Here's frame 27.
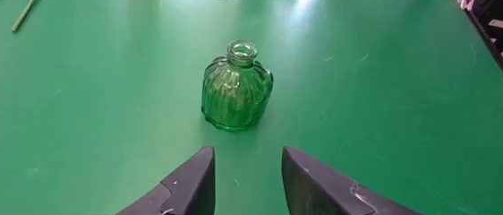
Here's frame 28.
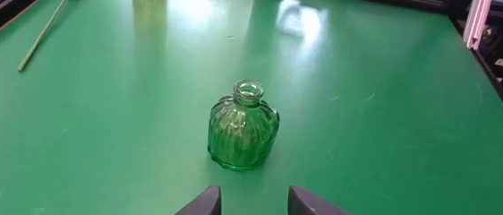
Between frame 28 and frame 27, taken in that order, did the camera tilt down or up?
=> down
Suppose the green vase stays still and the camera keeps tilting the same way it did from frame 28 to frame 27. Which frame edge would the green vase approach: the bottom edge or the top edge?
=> the top edge
